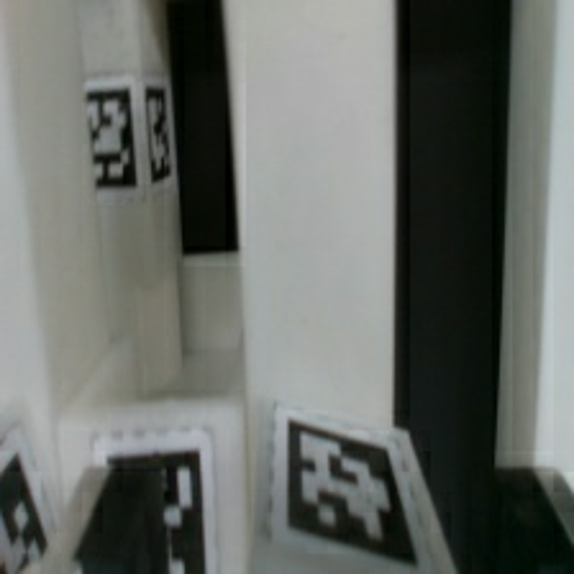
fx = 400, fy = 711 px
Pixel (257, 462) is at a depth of 8.6 cm.
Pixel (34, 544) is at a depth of 8.0 cm.
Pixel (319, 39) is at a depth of 7.4 cm.
